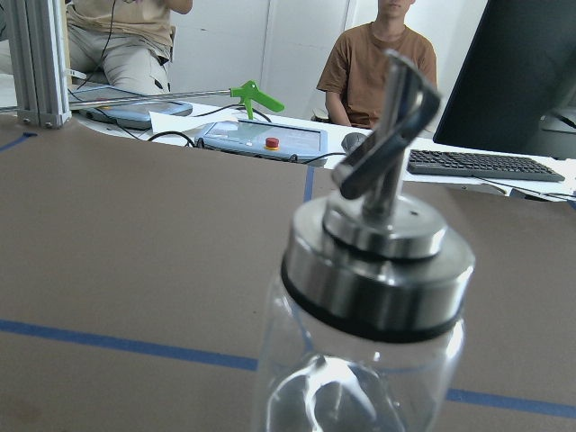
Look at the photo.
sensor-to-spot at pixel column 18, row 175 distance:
18.8 inches.
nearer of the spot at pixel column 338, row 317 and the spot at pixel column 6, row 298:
The spot at pixel column 338, row 317.
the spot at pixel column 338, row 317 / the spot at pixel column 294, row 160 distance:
31.4 inches.
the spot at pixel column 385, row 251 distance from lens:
4.0 inches.
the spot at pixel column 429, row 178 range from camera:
38.1 inches.
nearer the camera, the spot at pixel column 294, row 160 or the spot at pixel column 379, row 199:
The spot at pixel column 379, row 199.
